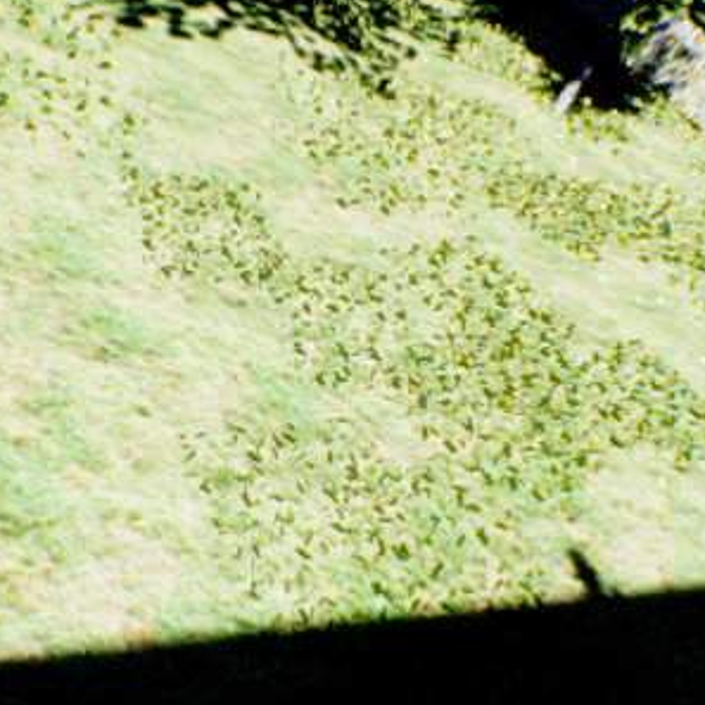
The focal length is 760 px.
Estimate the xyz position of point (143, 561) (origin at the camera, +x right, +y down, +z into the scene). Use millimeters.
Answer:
(-1114, 1108, 3916)

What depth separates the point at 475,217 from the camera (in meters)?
8.67

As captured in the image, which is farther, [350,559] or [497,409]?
[497,409]

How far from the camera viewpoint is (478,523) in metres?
5.34

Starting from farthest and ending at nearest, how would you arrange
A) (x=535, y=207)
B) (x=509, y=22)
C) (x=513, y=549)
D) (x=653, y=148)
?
(x=509, y=22) → (x=653, y=148) → (x=535, y=207) → (x=513, y=549)

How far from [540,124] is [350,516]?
8.84m

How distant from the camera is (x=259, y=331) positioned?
5642 millimetres

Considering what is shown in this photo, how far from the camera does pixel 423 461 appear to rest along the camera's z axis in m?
5.50

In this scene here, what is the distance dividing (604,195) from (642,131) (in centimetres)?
402

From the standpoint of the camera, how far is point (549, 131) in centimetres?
1187

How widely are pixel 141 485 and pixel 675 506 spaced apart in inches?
176

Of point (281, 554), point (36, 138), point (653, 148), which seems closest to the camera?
point (281, 554)

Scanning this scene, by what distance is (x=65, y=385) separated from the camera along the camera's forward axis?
4.43 metres

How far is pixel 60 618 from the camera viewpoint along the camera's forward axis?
3499 millimetres

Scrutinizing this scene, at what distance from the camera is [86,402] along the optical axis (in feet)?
14.5

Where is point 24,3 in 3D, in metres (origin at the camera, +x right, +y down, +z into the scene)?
(-3.39, -3.61, 7.46)

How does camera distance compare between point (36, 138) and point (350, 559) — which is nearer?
point (350, 559)

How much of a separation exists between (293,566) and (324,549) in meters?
0.24

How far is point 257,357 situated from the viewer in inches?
214

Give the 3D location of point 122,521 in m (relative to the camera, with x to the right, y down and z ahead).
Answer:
(-1.26, 0.92, 4.01)

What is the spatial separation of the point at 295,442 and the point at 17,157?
3162 millimetres

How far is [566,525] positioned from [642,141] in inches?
388

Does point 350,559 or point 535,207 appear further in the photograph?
point 535,207
